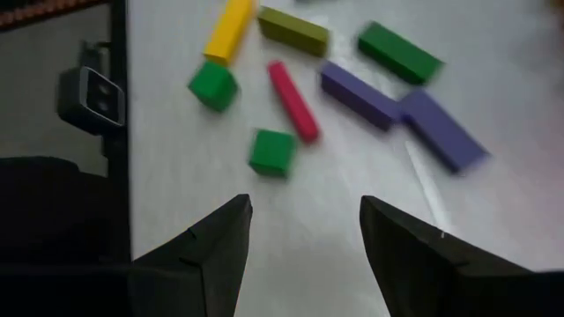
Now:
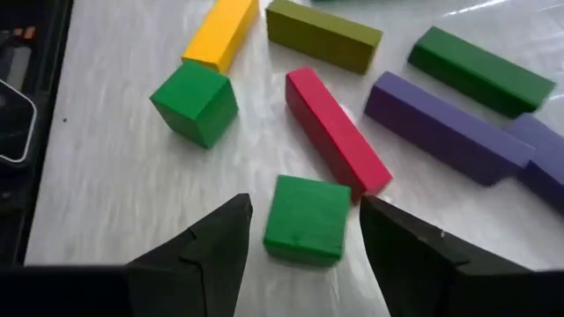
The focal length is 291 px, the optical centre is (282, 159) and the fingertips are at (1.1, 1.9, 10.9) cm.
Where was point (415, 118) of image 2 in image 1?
[346, 92]
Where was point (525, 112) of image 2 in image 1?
[419, 84]
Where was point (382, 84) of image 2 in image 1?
[327, 72]
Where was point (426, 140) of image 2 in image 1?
[354, 104]
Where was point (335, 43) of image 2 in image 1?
[302, 39]
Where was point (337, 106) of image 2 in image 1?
[296, 87]
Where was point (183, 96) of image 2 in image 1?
[204, 84]
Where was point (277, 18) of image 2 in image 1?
[264, 23]
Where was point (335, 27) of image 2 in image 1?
[300, 29]
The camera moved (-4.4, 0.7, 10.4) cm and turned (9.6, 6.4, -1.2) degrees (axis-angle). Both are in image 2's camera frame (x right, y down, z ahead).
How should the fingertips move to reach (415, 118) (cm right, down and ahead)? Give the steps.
Same point in image 1: (346, 92)
Lens distortion: small
Corrected for the turn = (346, 92) rotated by (-9.6, -6.4, 1.2) degrees = (312, 144)
Parallax in x = 312 - 415 = -103 px
Pixels from centre = 312 - 282 = 30 px
Depth = (focal length × move right - pixels from centre × move ahead) / parallax = (291 × (-4.4) - 30 × 10.4) / (-103) = (-1280.4 - 312) / (-103) = -1592.4 / (-103) = 15.5 cm
Right of the camera = (x - centre x) × depth / focal length = (415 - 282) × 15.5 / 291 = 7.1 cm
Down from the camera = (y - centre y) × depth / focal length = (118 - 159) × 15.5 / 291 = -2.2 cm
From the fingertips = (right, down, depth) - fingertips = (7.1, -2.2, 15.5) - (1.1, 1.9, 10.9) = (6.0, -4.1, 4.6) cm
Between the fingers? no
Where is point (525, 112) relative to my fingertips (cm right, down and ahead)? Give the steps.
Same point in image 1: (419, 84)
Lens distortion: small
Corrected for the turn = (419, 84) rotated by (-9.6, -6.4, 1.2) degrees = (379, 139)
Parallax in x = 379 - 525 = -146 px
Pixels from centre = 379 - 282 = 97 px
Depth = (focal length × move right - pixels from centre × move ahead) / parallax = (291 × (-4.4) - 97 × 10.4) / (-146) = (-1280.4 - 1008.8) / (-146) = -2289.2 / (-146) = 15.7 cm
Right of the camera ≈ 13.3 cm
Down from the camera ≈ -2.6 cm
From the fingertips = (right, down, depth) - fingertips = (13.3, -2.6, 15.7) - (1.1, 1.9, 10.9) = (12.2, -4.5, 4.8) cm
Between the fingers? no
